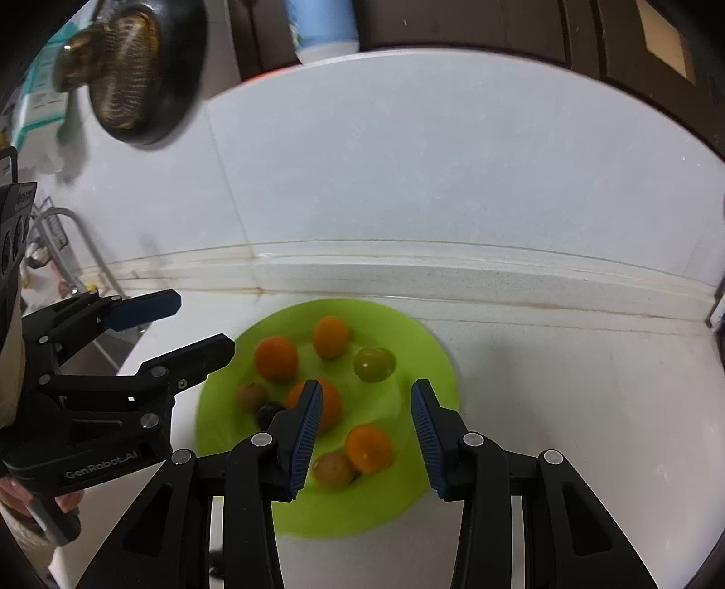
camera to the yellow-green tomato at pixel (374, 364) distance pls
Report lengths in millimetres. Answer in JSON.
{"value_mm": 214}
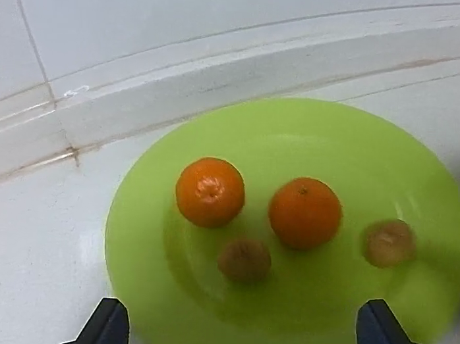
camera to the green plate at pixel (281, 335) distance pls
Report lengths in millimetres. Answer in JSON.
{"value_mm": 189}
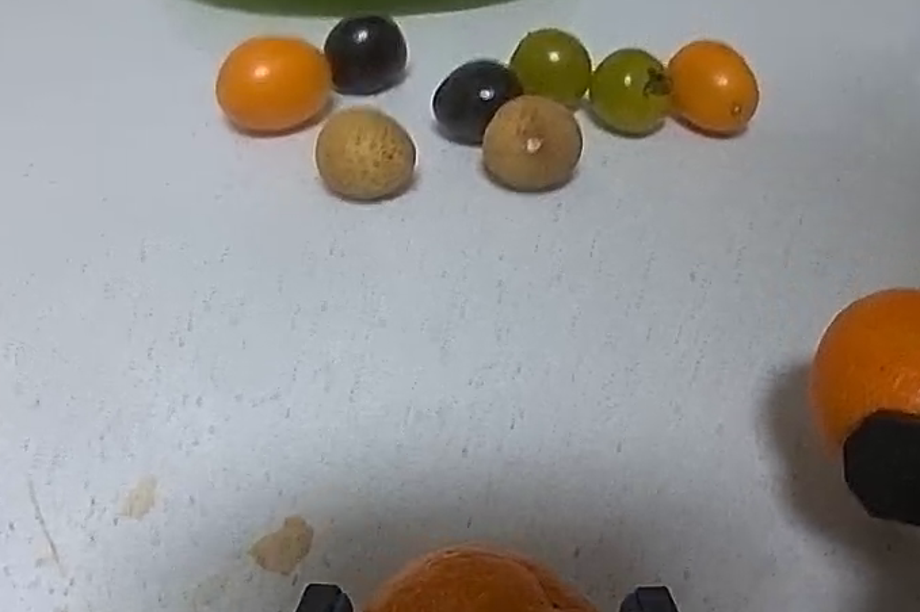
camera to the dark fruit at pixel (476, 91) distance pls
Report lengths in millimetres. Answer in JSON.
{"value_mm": 238}
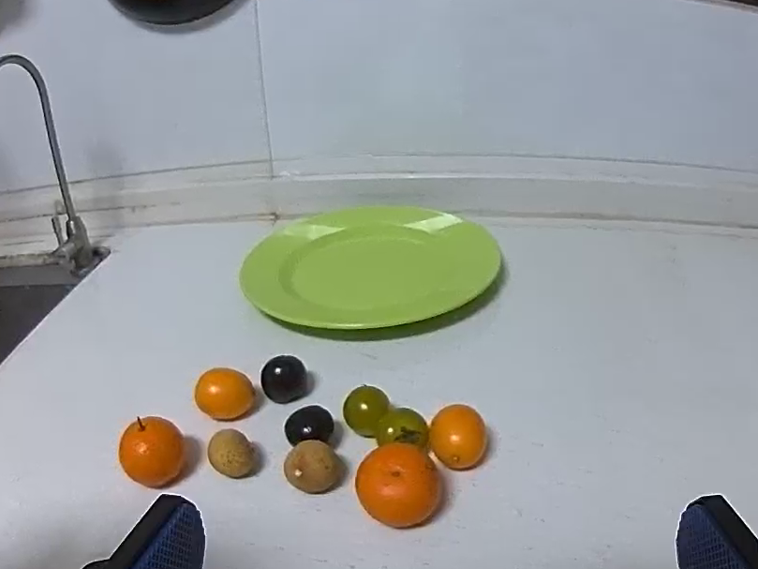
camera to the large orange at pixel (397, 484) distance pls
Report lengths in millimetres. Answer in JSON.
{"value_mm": 257}
